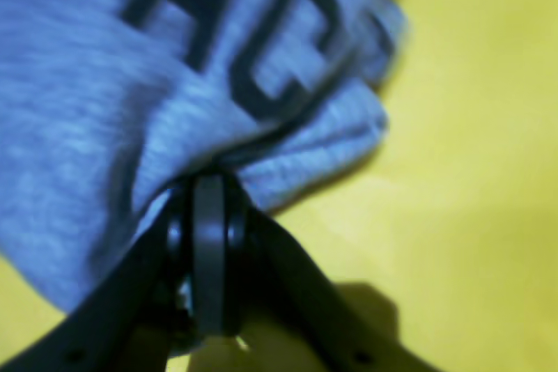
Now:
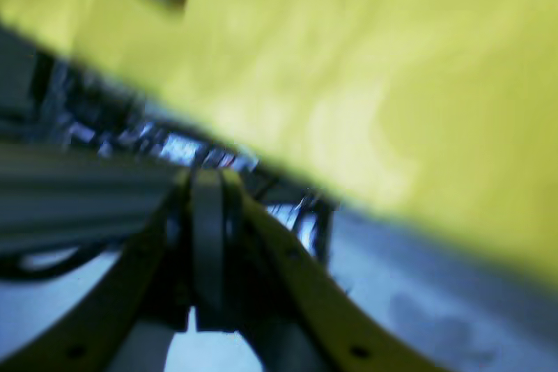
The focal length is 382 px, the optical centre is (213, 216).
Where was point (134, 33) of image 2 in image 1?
out of view
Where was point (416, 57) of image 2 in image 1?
out of view
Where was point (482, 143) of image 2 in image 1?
out of view
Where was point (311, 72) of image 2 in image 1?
out of view
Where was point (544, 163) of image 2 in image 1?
out of view
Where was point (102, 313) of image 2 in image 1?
on the gripper
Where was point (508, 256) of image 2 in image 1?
out of view
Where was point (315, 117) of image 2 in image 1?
out of view
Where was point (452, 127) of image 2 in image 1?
out of view
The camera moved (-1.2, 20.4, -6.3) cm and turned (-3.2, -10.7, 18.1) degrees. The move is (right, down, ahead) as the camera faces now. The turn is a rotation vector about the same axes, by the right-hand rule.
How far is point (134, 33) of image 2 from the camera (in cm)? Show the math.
Match in image 1: out of view, so can't triangulate
Depth ≈ 25.0 cm
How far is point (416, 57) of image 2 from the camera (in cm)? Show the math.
Match in image 1: out of view, so can't triangulate
Depth ≈ 18.5 cm
